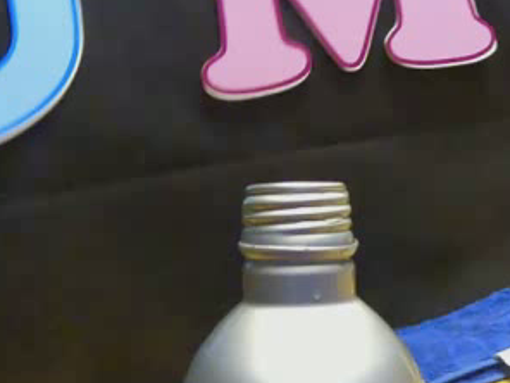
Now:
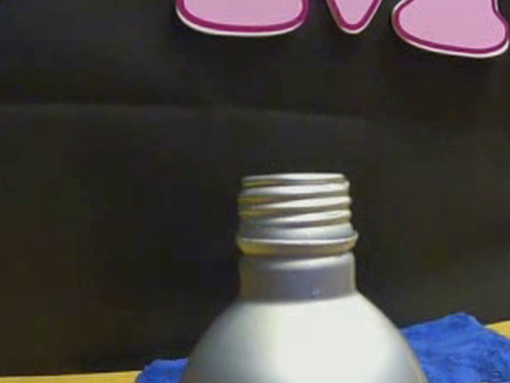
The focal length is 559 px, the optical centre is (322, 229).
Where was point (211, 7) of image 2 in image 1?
[231, 77]
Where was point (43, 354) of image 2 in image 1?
[164, 379]
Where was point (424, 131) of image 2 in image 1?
[440, 138]
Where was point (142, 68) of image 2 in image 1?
[189, 137]
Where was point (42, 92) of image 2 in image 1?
[115, 171]
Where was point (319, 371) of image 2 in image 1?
moved
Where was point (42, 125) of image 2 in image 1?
[122, 196]
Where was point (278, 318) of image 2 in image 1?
moved
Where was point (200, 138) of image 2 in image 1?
[253, 183]
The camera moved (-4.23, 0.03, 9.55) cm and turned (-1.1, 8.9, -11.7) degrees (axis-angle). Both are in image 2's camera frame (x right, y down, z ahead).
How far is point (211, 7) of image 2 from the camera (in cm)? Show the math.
In image 1: (231, 77)
Lens distortion: too large to triangulate
Depth ≈ 43.0 cm
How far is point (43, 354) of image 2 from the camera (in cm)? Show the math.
In image 1: (164, 379)
Lens distortion: too large to triangulate
Depth ≈ 45.2 cm
